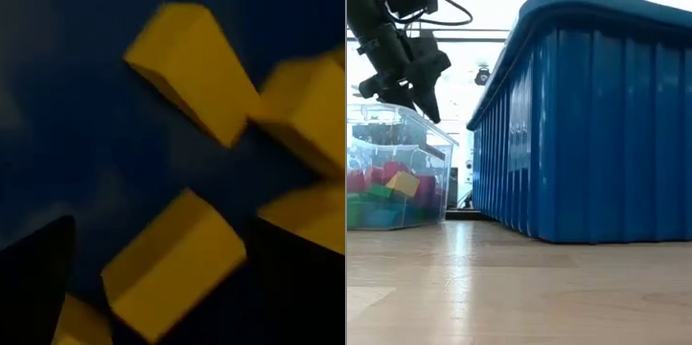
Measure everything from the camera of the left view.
In the end effector frame, the vertical misalignment between the approach axis and the yellow block @ (175, 264) is 0.9 inches down.
The lateral move that lines the hand up with the yellow block @ (175, 264) is 0.3 inches to the right.
The axial distance from the jaws to the yellow block @ (175, 264) is 0.4 inches.
